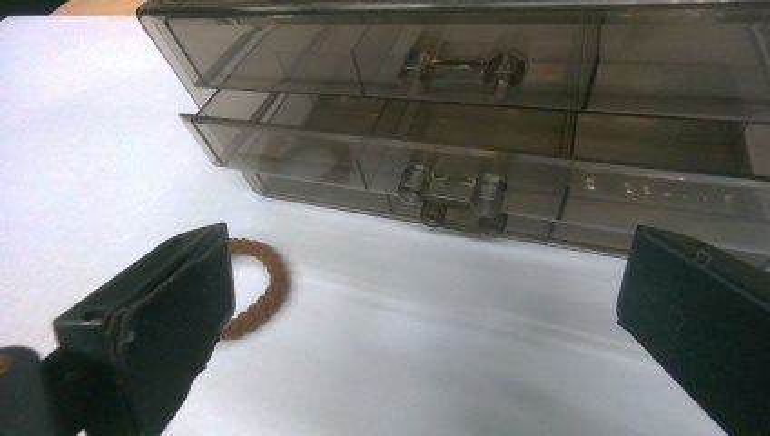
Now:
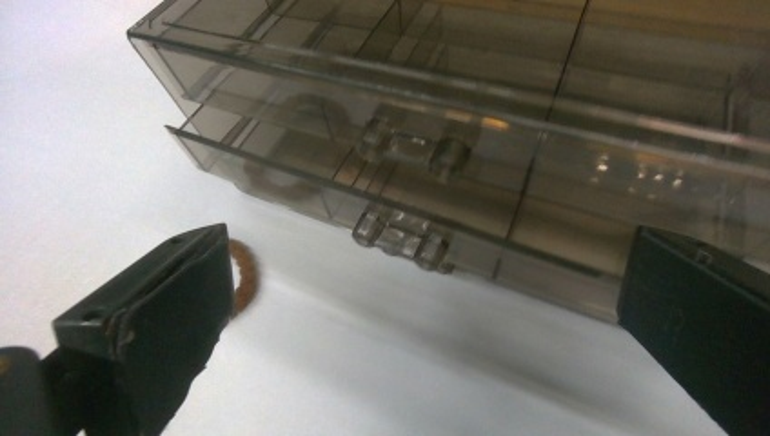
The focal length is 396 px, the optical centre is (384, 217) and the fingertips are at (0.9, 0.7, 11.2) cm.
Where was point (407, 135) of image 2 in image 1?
[453, 62]
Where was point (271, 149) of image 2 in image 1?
[300, 124]
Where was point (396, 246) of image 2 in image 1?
[447, 196]
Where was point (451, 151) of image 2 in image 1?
[505, 63]
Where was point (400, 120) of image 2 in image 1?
[443, 50]
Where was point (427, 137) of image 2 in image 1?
[475, 60]
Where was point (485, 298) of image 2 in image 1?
[539, 260]
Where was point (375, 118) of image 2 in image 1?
[415, 49]
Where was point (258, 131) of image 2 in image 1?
[285, 106]
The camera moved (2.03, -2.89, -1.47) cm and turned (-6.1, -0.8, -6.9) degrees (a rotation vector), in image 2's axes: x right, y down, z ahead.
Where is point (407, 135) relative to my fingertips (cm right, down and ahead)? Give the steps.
Same point in image 1: (453, 62)
Lens distortion: small
Without the rotation = (453, 62) rotated by (6.1, 0.8, 6.9) degrees = (484, 21)
Parallax in y = 21 - 135 = -114 px
Pixels from centre = 21 - 217 = -196 px
Depth = (focal length * move down - pixels from centre * move ahead) / parallax = (396 * (-2.89) - (-196) * (-1.47)) / (-114) = (-1144.44 - 288.12) / (-114) = -1432.56 / (-114) = 12.6 cm
Right of the camera = (x - centre x) * depth / focal length = (407 - 384) * 12.6 / 396 = 0.7 cm
Down from the camera = (y - centre y) * depth / focal length = (135 - 217) * 12.6 / 396 = -2.6 cm
Offset = (right, down, depth) - fingertips = (0.7, -2.6, 12.6) - (0.9, 0.7, 11.2) = (-0.2, -3.3, 1.4) cm
If I closed now, would that point be between the fingertips? no
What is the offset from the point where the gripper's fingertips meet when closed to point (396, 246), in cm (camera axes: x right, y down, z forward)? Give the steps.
Same point in image 1: (447, 196)
Lens distortion: small
Without the rotation = (447, 196) rotated by (6.1, 0.8, 6.9) degrees = (458, 162)
Parallax in y = 162 - 246 = -84 px
Pixels from centre = 162 - 217 = -55 px
Depth = (focal length * move down - pixels from centre * move ahead) / parallax = (396 * (-2.89) - (-55) * (-1.47)) / (-84) = (-1144.44 - 80.85) / (-84) = -1225.29 / (-84) = 14.6 cm
Right of the camera = (x - centre x) * depth / focal length = (396 - 384) * 14.6 / 396 = 0.4 cm
Down from the camera = (y - centre y) * depth / focal length = (246 - 217) * 14.6 / 396 = 1.1 cm
Offset = (right, down, depth) - fingertips = (0.4, 1.1, 14.6) - (0.9, 0.7, 11.2) = (-0.5, 0.4, 3.4) cm
If I closed now, would that point be between the fingertips? no
